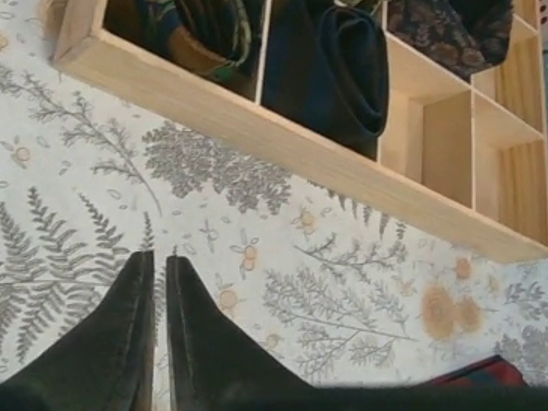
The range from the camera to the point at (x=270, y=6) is 42 cm.
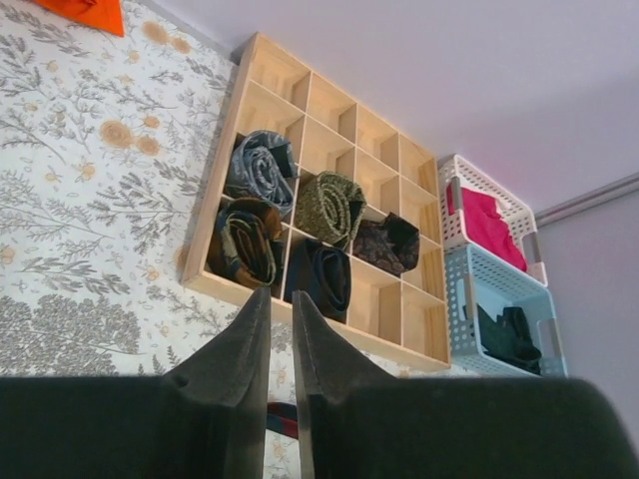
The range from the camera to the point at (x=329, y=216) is 63 cm.
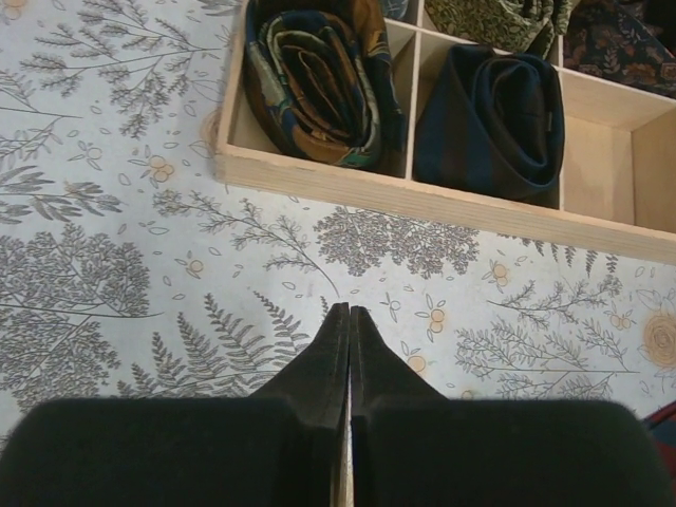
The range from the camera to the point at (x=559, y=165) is 28 cm.
